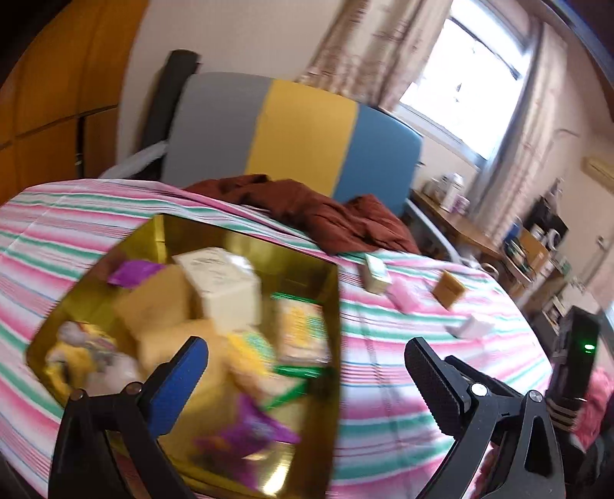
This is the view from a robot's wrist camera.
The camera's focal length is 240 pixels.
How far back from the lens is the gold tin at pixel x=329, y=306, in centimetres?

28.6 cm

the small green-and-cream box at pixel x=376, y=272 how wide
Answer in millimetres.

50 mm

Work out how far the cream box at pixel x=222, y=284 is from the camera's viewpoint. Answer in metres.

0.201 m

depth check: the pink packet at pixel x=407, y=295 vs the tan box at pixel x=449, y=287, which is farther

the tan box

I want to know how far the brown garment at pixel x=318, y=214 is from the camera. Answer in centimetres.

43.2 cm

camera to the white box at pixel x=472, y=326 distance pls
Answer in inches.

13.8 in

